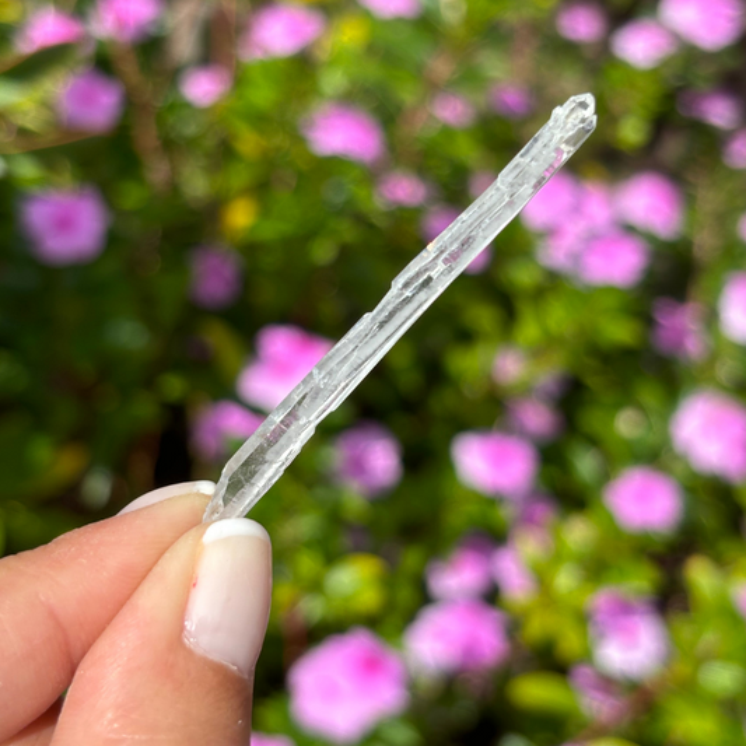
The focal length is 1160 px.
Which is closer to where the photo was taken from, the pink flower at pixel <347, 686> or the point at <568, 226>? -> the pink flower at pixel <347, 686>
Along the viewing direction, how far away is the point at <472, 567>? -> 43 centimeters
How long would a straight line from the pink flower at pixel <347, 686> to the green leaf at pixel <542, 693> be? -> 7 centimeters
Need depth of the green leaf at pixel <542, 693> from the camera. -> 40 centimeters
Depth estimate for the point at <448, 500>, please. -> 44 centimeters
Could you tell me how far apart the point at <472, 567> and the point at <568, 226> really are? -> 14 centimeters
